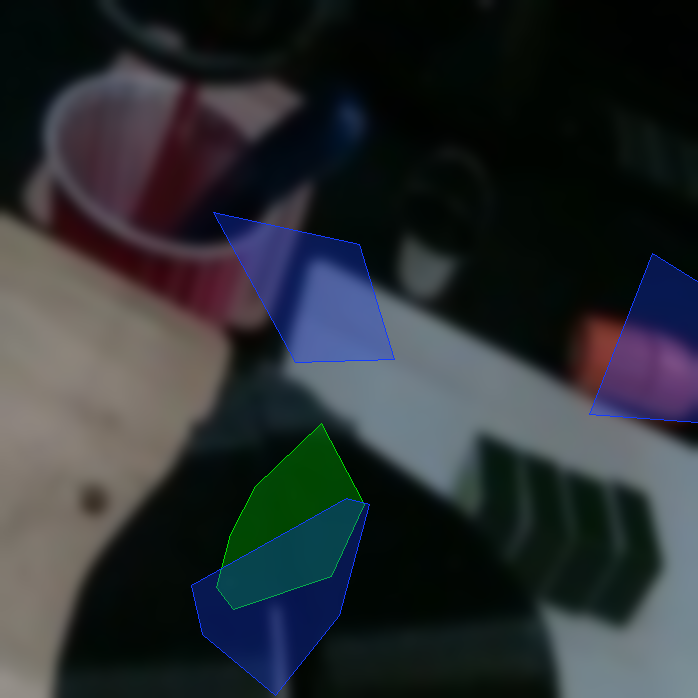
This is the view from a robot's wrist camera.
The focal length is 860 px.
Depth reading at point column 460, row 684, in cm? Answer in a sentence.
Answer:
The z-distance from the camera to point column 460, row 684 is 7.6 centimetres.
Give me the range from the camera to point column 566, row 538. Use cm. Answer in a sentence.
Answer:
Point column 566, row 538 is at a depth of 40.1 centimetres.
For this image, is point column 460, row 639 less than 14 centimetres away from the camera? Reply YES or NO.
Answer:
YES
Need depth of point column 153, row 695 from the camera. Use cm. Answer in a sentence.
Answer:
Along the camera's viewing axis, point column 153, row 695 is 7.2 centimetres out.
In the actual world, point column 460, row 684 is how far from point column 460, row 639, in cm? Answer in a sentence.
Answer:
The vector from point column 460, row 684 to point column 460, row 639 has a length of 0.4 centimetres.
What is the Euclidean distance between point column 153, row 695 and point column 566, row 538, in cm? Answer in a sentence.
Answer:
A string stretched from point column 153, row 695 to point column 566, row 538 would measure 34.9 centimetres.
